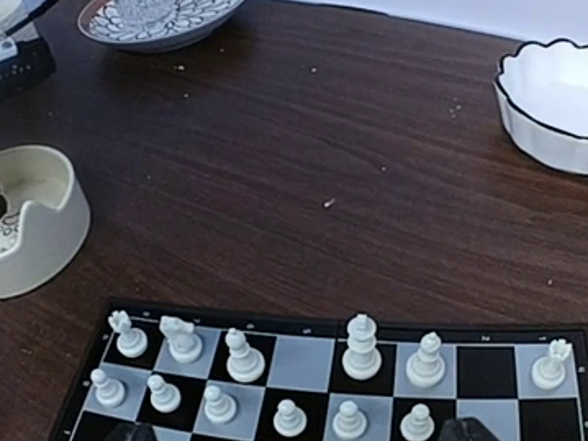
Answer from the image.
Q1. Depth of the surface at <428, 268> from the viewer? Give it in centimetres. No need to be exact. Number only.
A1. 34

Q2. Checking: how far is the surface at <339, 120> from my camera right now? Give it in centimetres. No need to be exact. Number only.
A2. 45

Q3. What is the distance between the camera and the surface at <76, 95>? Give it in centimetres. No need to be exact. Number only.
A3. 53

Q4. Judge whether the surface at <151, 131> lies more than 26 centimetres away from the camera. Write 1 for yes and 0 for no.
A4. 1

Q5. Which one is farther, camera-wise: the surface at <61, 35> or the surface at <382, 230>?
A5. surface at <61, 35>

